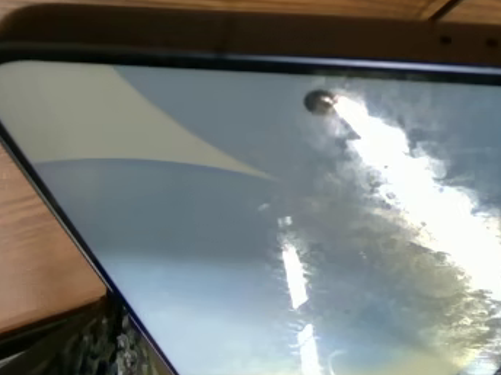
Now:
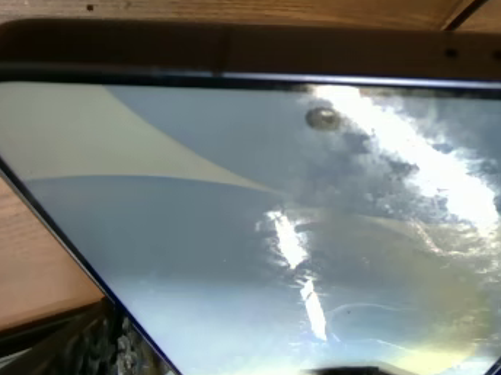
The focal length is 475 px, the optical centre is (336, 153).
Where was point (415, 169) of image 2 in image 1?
moved
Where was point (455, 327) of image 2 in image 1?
moved
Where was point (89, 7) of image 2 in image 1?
hidden
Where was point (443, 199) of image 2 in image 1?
moved
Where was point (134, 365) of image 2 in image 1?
on the gripper
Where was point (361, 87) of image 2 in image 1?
moved
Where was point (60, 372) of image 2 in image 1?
on the gripper
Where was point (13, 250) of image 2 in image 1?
out of view
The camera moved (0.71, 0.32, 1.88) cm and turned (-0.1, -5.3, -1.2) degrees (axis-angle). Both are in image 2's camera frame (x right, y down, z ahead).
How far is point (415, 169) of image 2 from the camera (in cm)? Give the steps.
Same point in image 1: it moved, so can't triangulate
Estimated depth ~ 5.3 cm
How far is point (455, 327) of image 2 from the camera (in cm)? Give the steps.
Same point in image 1: it moved, so can't triangulate
Estimated depth ~ 8.3 cm
